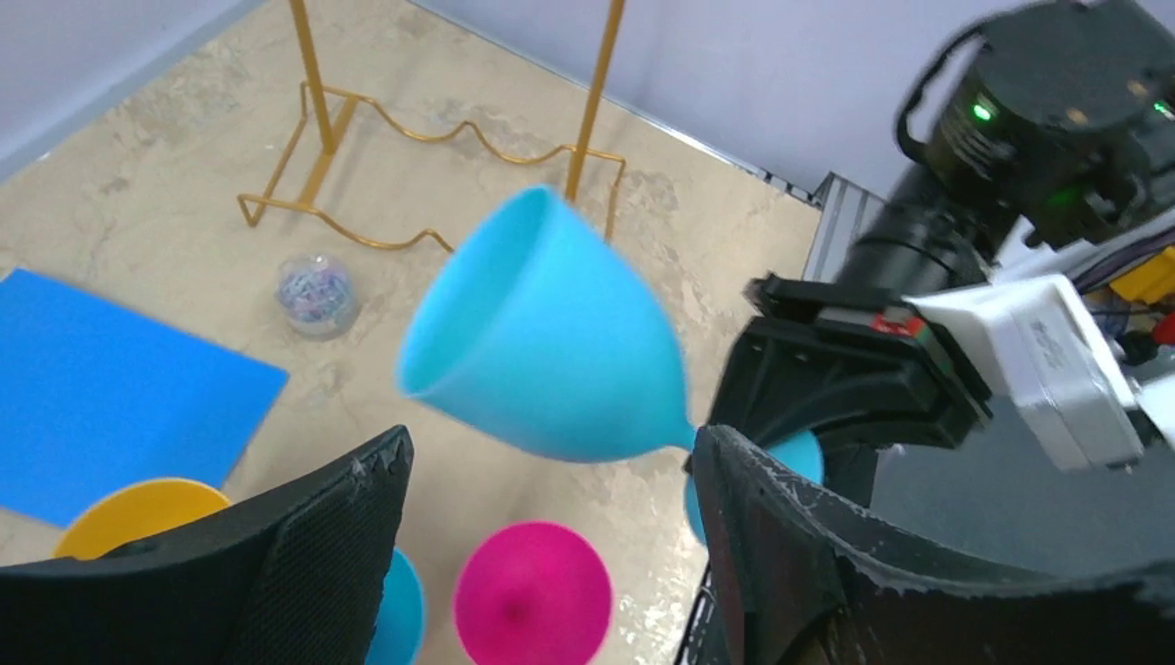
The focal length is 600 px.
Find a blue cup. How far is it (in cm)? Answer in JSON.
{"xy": [541, 352], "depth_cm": 17.6}
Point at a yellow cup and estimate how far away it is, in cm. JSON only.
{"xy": [153, 506], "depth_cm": 30.7}
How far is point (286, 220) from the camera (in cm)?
56.5
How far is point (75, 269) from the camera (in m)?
0.500
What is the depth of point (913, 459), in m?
0.589
